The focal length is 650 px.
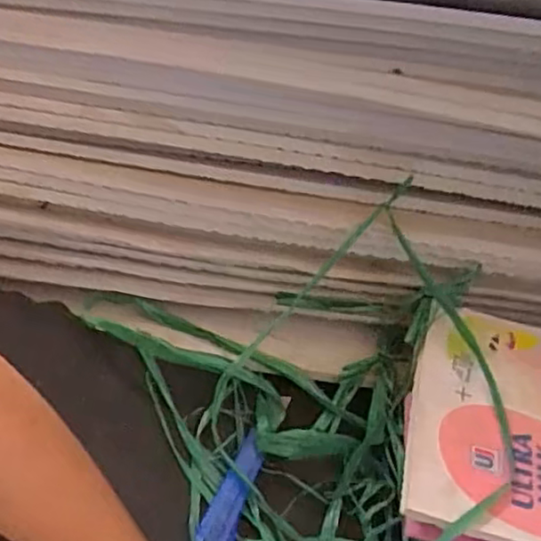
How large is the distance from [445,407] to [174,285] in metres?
0.259

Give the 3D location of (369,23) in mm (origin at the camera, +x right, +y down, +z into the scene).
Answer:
(84, -209, 569)

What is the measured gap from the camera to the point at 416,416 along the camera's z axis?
503mm

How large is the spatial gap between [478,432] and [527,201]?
220 mm

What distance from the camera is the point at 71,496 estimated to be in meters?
0.315

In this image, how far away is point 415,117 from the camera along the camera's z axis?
575mm

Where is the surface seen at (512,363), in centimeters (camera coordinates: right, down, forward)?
(20.1, 7.8, 54.5)

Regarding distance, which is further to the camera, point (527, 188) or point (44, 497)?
point (527, 188)

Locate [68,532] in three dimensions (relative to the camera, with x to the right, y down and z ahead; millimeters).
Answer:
(-101, 131, 316)

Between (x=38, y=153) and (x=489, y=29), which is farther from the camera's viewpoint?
(x=38, y=153)

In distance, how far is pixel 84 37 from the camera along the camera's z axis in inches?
23.76

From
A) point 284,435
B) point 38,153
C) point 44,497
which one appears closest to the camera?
point 44,497

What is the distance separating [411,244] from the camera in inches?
22.45

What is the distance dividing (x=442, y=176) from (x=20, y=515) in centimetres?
44.8

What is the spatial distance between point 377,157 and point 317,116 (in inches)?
2.62

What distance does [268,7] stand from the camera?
0.581 meters

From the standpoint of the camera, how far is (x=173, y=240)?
605 mm

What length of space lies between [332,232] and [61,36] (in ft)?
1.024

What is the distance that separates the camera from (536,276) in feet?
1.893

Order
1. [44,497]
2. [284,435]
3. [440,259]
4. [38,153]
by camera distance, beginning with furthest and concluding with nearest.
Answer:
[38,153]
[440,259]
[284,435]
[44,497]

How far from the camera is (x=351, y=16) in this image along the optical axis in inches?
22.30

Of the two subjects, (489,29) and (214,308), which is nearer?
(489,29)

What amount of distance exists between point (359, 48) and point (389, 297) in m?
0.224
